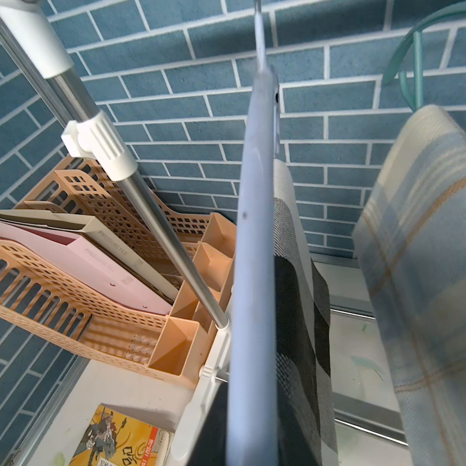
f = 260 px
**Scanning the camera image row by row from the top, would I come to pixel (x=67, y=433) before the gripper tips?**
No.

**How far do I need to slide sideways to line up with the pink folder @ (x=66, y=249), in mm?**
That's 229 millimetres left.

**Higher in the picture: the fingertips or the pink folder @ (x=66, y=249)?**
The pink folder @ (x=66, y=249) is higher in the picture.

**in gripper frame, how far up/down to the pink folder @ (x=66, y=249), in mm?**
You'd move 71 millimetres down.

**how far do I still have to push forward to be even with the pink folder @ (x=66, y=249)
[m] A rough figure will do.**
About 0.23 metres.

